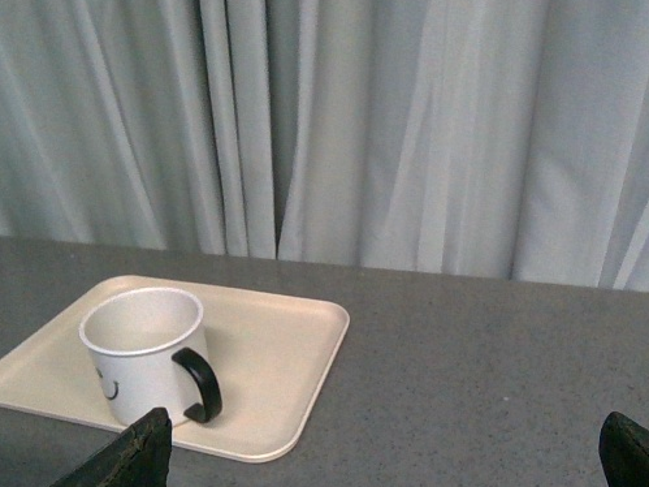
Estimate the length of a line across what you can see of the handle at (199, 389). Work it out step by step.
Actual size ≈ 5.9 cm
Edge pixels: (190, 349), (207, 421)
Size in the image = √((207 - 190)² + (421 - 349)²) = 74 px
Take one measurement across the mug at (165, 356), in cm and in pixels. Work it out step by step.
Actual size ≈ 8.4 cm
Edge pixels: (96, 371), (205, 348)
Size in the image = √((205 - 96)² + (371 - 348)²) = 111 px
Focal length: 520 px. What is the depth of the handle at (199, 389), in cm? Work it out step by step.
Depth = focal length × actual size / size in the image = 520 × 5.9 / 74 = 41.5 cm
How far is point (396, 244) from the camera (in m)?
0.641
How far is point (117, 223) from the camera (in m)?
0.729
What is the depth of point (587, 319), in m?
0.572
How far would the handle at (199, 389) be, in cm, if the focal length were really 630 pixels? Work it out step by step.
Depth = focal length × actual size / size in the image = 630 × 5.9 / 74 = 50.2 cm
